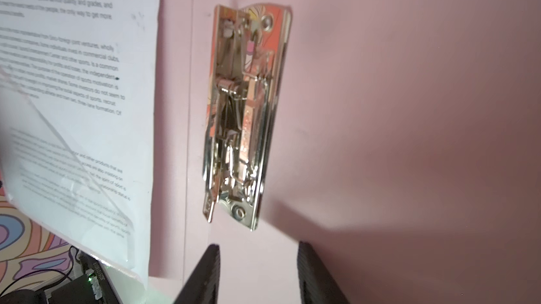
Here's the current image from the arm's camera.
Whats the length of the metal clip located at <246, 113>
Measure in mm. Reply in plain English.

The length of the metal clip located at <246, 113> is about 99 mm.

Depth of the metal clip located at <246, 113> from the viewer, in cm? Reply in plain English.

The metal clip located at <246, 113> appears at a camera distance of 10.1 cm.

